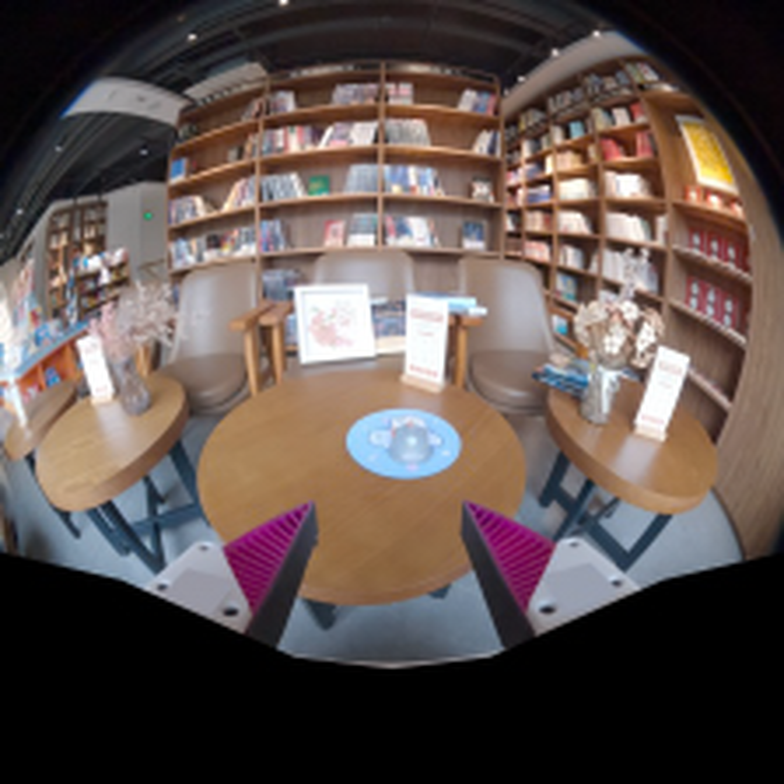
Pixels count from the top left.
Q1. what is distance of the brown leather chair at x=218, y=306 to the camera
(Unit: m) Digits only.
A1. 1.195

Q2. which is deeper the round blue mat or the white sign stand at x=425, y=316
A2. white sign stand

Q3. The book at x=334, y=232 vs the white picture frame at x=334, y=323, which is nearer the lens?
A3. white picture frame

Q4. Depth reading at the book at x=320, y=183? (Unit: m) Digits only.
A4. 1.834

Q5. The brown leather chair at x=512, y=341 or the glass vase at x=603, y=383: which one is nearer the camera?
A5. glass vase

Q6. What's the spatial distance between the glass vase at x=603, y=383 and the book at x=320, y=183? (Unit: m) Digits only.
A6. 2.212

